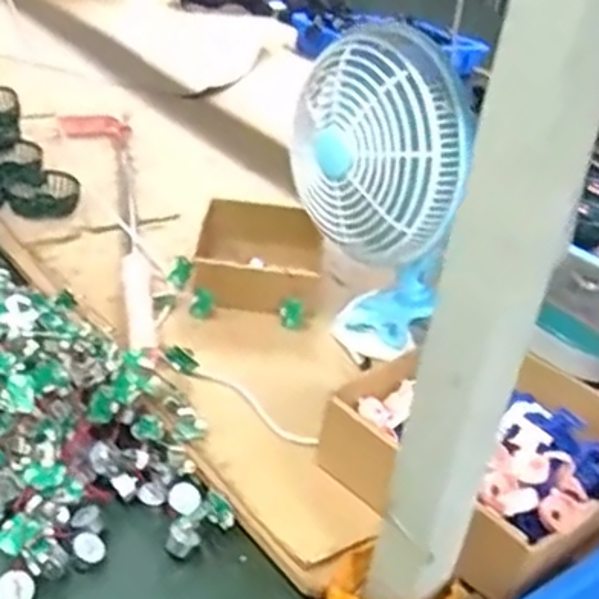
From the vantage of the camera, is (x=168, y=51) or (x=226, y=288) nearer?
(x=226, y=288)

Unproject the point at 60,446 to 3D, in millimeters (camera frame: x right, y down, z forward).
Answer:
(-192, 119, 673)

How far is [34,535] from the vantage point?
1.969 feet

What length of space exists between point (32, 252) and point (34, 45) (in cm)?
90.3

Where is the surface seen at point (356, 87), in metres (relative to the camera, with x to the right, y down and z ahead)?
(0.048, -0.179, 0.735)

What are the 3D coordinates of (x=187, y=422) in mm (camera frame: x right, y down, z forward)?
(-95, 104, 716)

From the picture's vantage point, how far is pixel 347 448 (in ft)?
2.242

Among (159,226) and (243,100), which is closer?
(159,226)

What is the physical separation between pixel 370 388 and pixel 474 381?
0.247 metres

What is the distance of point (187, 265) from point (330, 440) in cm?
31.1

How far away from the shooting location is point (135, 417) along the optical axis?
0.730m

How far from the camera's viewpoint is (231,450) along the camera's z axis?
0.758m

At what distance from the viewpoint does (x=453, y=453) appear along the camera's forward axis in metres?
0.493

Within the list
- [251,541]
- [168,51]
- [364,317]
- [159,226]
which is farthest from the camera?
[168,51]

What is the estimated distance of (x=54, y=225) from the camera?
998 mm

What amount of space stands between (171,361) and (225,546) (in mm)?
200

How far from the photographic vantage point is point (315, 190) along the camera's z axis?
2.576 ft

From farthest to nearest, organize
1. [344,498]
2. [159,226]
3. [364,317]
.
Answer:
[159,226] → [364,317] → [344,498]

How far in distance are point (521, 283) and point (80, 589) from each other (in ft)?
1.276

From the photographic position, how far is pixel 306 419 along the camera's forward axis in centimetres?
80.1

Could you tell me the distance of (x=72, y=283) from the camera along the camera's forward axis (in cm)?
89.1

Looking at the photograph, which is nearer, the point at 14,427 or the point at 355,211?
the point at 14,427

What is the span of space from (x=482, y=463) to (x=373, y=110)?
338 mm
